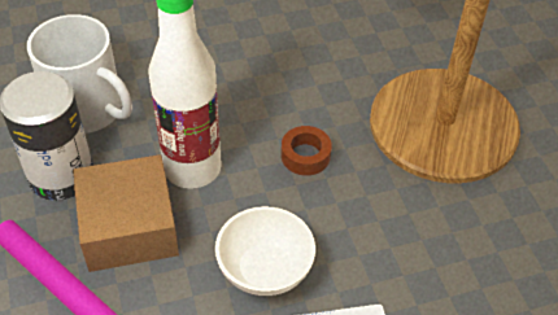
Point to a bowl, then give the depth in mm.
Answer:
(265, 250), 749 mm

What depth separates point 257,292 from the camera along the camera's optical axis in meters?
0.69

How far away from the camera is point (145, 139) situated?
840mm

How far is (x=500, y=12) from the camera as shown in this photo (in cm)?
98.2

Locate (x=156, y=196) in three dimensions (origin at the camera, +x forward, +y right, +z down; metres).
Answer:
(0.731, -0.114, 0.036)

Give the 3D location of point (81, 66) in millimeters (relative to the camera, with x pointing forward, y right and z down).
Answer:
(774, -194, -89)

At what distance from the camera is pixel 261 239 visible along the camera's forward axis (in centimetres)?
75.4

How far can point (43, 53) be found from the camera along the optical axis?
0.83 m

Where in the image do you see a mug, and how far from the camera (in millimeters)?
(88,78), 789 millimeters

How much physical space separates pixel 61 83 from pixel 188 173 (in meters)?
0.15

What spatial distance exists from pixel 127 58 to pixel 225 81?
0.391ft

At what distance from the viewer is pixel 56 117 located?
0.70 metres

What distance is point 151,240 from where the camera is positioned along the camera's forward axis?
28.26 inches

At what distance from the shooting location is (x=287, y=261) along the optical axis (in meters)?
0.74
